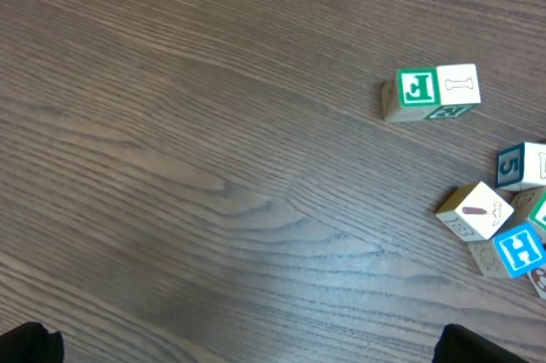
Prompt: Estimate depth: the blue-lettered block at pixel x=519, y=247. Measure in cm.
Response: 26.1

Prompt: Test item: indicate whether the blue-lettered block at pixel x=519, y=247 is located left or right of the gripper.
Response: right

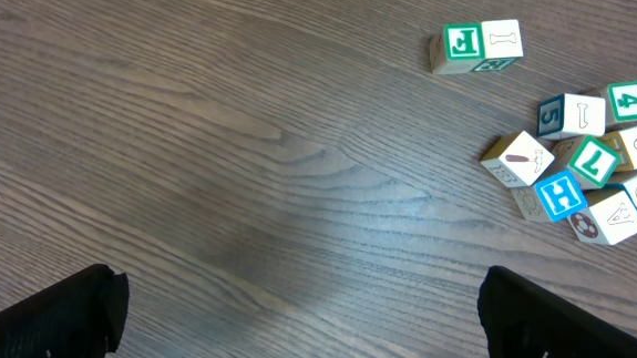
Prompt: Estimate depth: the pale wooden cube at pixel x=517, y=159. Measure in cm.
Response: 26.5

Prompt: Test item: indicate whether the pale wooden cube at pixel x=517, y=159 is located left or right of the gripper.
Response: right

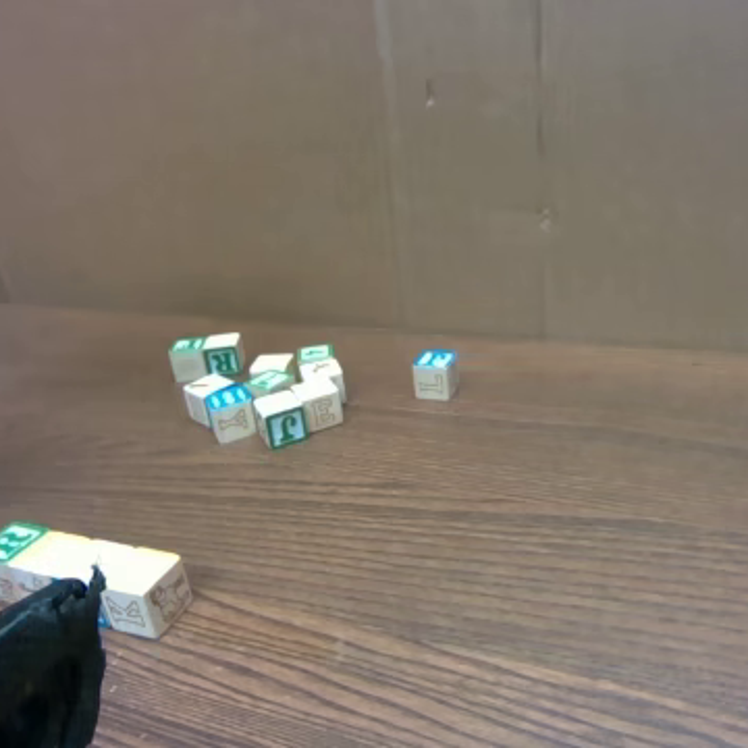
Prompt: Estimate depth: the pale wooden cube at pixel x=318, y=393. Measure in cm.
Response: 51.2

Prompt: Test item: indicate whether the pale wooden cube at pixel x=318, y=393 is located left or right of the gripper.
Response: left

